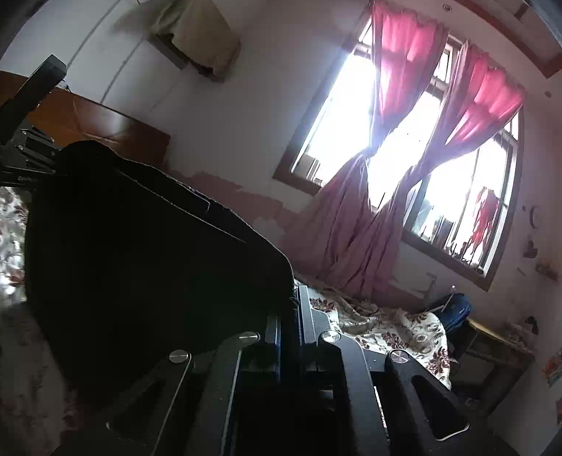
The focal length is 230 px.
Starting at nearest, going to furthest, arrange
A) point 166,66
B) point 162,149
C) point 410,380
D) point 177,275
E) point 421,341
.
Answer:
point 410,380
point 177,275
point 421,341
point 166,66
point 162,149

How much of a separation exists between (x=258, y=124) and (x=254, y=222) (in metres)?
0.649

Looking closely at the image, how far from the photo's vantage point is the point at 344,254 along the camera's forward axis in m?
1.236

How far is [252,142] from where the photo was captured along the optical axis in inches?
54.21

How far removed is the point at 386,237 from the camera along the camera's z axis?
3.906 feet

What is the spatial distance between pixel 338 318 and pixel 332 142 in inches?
41.05

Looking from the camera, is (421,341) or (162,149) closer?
(421,341)

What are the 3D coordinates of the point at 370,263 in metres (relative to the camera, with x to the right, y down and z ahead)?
(0.507, 0.201, 1.192)

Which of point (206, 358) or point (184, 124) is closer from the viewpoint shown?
point (206, 358)

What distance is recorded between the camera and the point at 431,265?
1.185 meters

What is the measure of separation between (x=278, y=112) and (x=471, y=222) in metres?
1.549

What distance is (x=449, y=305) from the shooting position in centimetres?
100.4

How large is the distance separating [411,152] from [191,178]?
4.906ft

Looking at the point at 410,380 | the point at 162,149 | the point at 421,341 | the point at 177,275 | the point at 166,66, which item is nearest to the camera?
the point at 410,380

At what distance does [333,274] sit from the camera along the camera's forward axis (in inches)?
49.06

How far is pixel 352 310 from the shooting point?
996 millimetres

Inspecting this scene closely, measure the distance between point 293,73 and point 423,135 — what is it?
980 millimetres

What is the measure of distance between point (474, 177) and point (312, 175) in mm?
1232

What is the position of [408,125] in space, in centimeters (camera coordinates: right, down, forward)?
(82.8, -68.2, 119.1)

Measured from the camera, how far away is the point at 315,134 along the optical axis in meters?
1.344

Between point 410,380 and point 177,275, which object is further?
point 177,275

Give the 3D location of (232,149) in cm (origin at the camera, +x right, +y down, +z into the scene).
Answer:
(-32.4, -52.1, 140.2)

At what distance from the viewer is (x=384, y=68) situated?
1097mm
